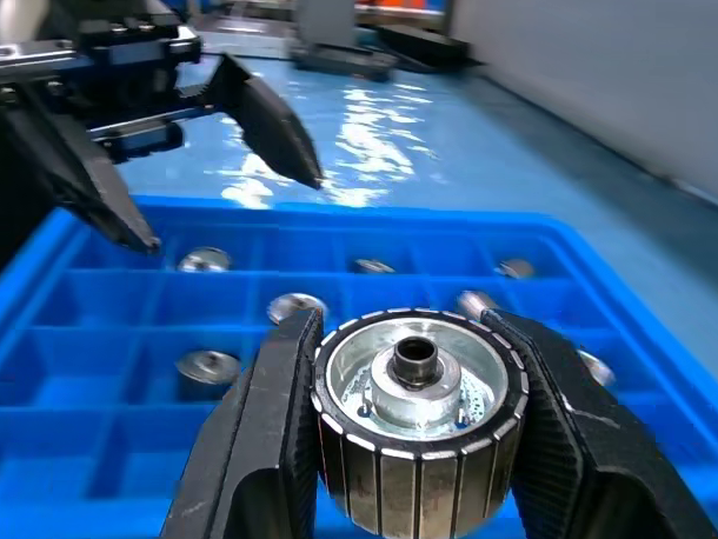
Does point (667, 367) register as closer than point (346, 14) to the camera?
Yes

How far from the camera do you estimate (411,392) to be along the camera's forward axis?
6.9cm

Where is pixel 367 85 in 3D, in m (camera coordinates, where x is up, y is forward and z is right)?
(0.338, 0.849, 0.017)

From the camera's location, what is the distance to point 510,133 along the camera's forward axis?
2.336ft

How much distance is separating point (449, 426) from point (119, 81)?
18.4 centimetres

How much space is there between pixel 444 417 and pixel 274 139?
0.535 feet

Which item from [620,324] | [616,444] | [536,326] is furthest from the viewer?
[620,324]

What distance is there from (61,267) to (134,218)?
0.146 meters

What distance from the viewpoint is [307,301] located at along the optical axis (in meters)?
0.272

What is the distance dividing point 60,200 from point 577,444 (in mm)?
171

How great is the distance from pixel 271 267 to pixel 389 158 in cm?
29.2

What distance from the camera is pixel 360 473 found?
6.9 cm

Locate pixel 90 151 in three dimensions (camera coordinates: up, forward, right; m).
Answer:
(0.040, 0.153, -0.091)

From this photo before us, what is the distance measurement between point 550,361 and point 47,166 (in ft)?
0.527

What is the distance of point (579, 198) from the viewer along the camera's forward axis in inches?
20.99

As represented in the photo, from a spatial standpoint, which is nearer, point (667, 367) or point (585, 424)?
point (585, 424)

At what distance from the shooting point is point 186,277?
0.872 feet

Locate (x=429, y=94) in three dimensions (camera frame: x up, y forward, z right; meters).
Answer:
(0.318, 0.843, 0.128)

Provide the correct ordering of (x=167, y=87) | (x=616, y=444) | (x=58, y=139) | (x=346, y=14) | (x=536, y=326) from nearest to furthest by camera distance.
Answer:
(x=616, y=444) → (x=536, y=326) → (x=58, y=139) → (x=167, y=87) → (x=346, y=14)

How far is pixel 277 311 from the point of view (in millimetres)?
265

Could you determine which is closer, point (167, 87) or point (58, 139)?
point (58, 139)

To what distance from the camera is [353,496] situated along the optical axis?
7.3cm

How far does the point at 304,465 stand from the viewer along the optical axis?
2.66 inches
